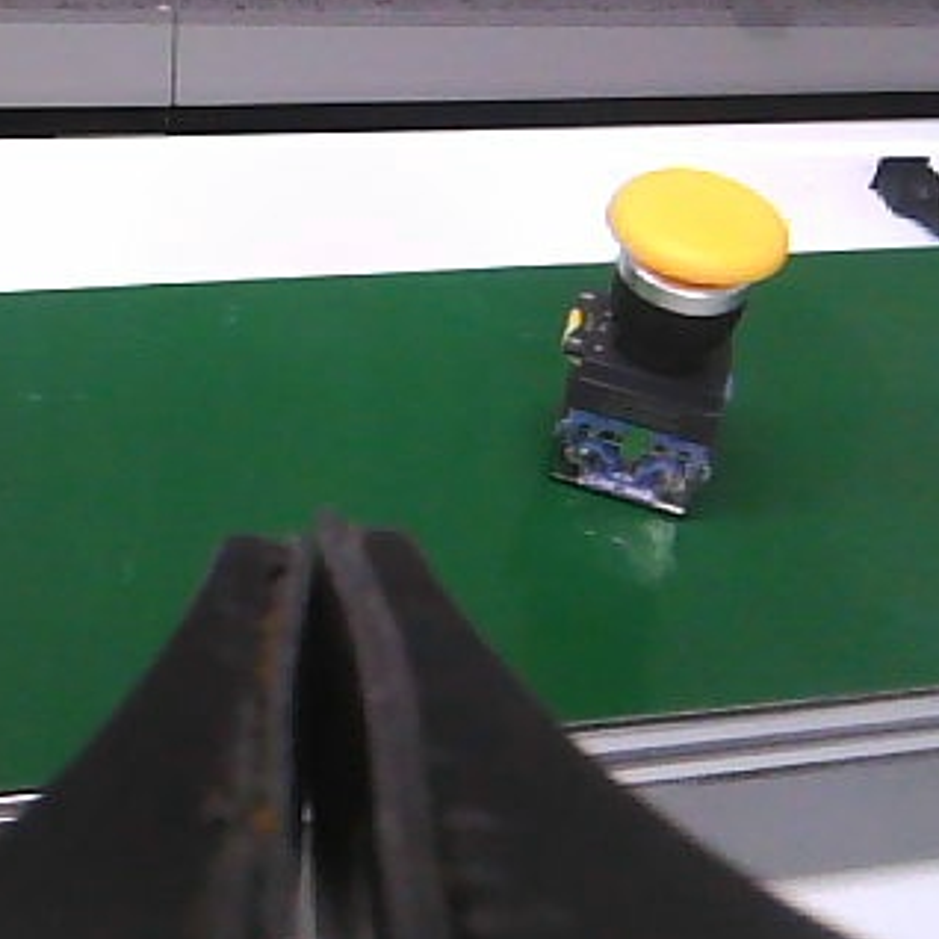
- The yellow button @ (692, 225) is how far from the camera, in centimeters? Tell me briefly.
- The camera is separated from the yellow button @ (692, 225) by 32.3 cm.
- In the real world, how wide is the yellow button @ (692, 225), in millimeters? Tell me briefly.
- The width of the yellow button @ (692, 225) is 39 mm.
